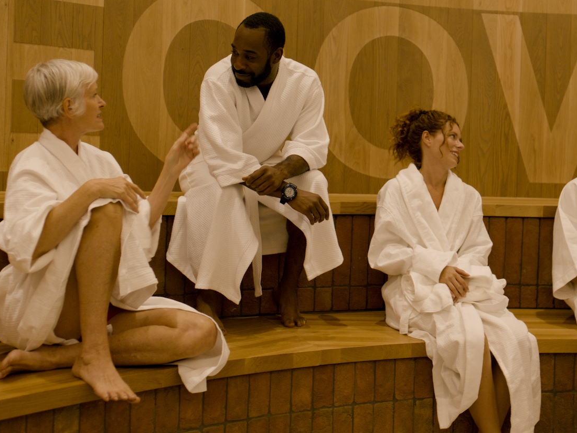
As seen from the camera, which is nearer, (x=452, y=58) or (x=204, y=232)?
(x=204, y=232)

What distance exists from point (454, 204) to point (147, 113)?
59.0 inches

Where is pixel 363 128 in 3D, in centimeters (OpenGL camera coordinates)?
(39, 45, -393)

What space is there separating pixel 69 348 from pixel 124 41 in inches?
69.2

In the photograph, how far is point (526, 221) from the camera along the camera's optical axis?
3.28m

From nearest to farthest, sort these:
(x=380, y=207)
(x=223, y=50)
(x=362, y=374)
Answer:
(x=362, y=374)
(x=380, y=207)
(x=223, y=50)

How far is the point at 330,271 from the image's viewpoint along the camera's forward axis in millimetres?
3220

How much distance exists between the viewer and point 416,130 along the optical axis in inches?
125

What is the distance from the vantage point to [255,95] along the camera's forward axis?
2.98m

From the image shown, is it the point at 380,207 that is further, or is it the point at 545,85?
the point at 545,85

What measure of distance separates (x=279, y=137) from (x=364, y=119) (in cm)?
105

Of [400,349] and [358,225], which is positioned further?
[358,225]

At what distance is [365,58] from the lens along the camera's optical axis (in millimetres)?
3913

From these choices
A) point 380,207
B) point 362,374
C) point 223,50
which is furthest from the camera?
point 223,50

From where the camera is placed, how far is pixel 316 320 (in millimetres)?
3028

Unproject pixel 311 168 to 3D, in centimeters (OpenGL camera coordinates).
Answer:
(9, 18, -295)

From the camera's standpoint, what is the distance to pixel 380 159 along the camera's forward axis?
3946 mm

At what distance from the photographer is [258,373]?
2.40 metres

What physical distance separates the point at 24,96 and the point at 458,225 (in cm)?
163

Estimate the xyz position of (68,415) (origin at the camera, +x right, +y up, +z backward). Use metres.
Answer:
(-0.57, -0.52, -2.07)

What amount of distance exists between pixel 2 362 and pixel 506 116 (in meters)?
2.80

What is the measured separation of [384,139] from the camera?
395cm

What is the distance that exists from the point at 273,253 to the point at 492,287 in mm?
866
